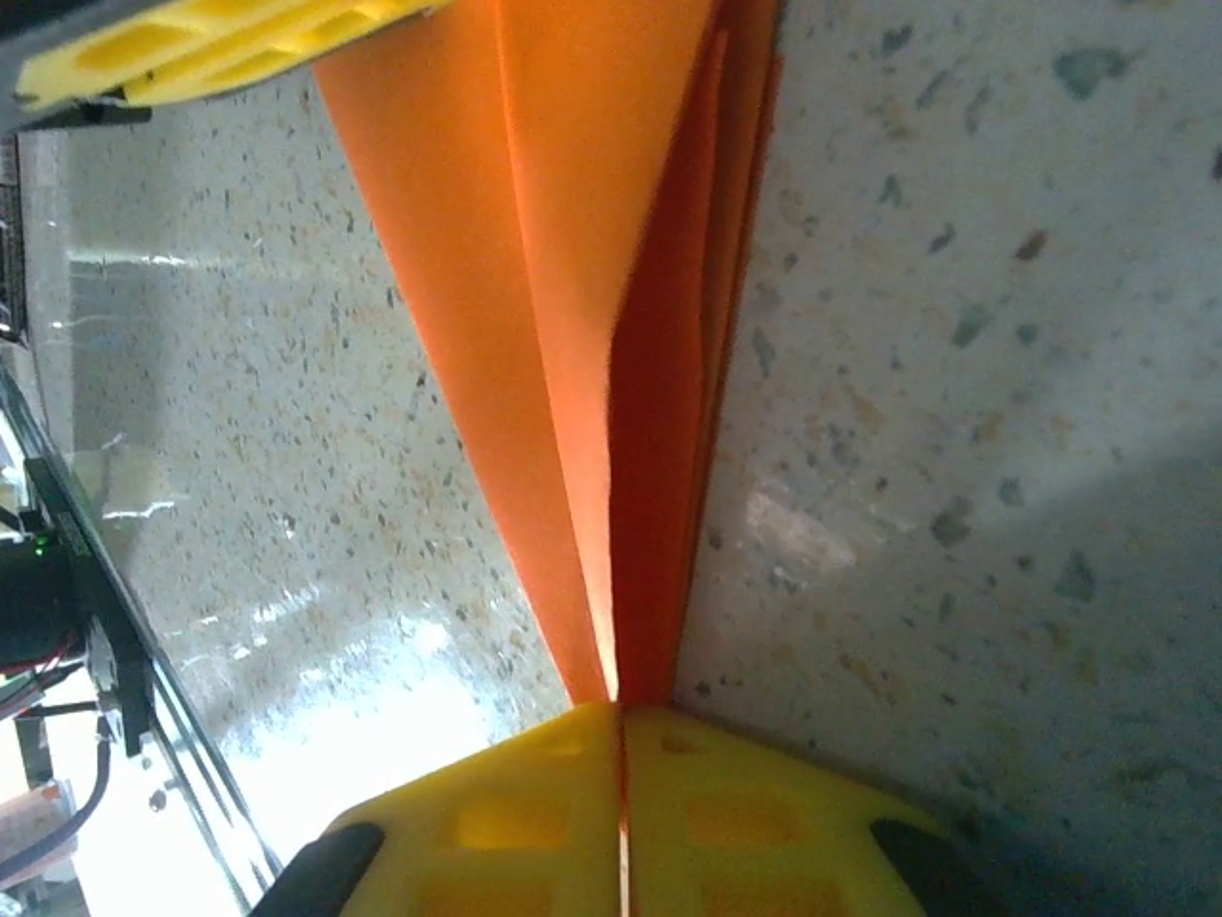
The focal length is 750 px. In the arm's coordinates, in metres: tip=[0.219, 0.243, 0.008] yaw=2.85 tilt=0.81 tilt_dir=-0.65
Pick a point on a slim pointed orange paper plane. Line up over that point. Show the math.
Slim pointed orange paper plane: at (558, 153)
Spot straight below the gripper: (643, 732)
Offset right in the picture ≈ -0.007 m
Offset up in the picture ≈ 0.069 m
Picture right, in the arm's axes = (cos(yaw), sin(yaw)) = (cos(2.85), sin(2.85)) = (-0.958, 0.287)
Picture up, in the arm's axes = (-sin(yaw), cos(yaw)) = (-0.287, -0.958)
Move = offset right · picture right + offset up · picture up = -0.007 · (-0.958, 0.287) + 0.069 · (-0.287, -0.958) = (-0.013, -0.068) m
Target = tip + move = (0.219, 0.243) + (-0.013, -0.068) = (0.206, 0.175) m
Distance to move = √((-0.013)² + (-0.068)²) = 0.069 m
Lined up already (within 0.02 m)? 0.069 ≥ 0.02, so no
